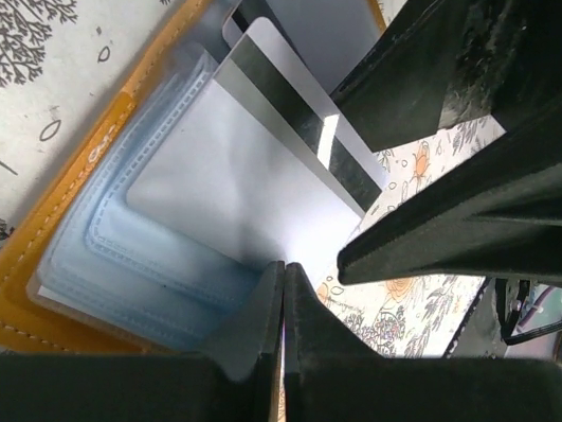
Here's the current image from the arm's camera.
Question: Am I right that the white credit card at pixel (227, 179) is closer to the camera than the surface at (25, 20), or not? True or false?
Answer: False.

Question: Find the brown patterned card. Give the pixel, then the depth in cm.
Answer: No brown patterned card in this image.

